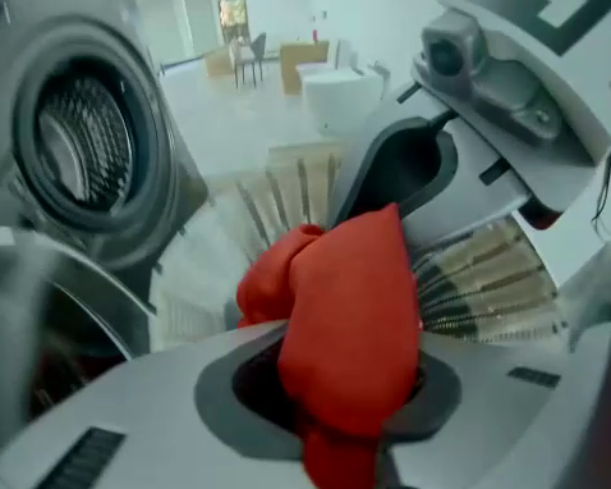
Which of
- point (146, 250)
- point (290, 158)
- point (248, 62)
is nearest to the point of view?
point (146, 250)

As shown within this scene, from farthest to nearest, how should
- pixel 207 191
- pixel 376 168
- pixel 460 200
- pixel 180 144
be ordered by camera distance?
pixel 207 191 → pixel 180 144 → pixel 376 168 → pixel 460 200

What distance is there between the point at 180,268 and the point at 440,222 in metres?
0.23

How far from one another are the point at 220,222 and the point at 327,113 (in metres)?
1.58

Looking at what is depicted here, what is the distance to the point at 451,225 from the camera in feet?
0.22

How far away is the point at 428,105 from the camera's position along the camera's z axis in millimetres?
70

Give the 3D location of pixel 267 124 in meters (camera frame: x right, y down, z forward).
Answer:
(-0.394, -1.179, 1.680)

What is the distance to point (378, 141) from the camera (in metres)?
0.09

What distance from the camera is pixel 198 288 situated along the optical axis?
0.726ft

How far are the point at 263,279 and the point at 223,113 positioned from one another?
262.8 centimetres

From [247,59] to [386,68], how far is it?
2.30 metres

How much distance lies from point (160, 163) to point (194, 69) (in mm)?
2636

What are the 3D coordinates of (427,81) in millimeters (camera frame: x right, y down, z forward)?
(61, -82, 65)

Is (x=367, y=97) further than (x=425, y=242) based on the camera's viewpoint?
Yes

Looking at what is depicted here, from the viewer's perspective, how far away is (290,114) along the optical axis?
5.852ft

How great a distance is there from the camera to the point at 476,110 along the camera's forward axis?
5.2 centimetres

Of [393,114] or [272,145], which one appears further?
[272,145]

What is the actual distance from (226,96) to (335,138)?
2097mm

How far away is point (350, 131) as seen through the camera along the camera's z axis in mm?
1515

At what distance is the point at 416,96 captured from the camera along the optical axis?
0.245 feet

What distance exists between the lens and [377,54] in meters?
1.11

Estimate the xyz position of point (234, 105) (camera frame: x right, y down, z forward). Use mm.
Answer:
(-964, -1779, 2061)

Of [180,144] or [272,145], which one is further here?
[272,145]
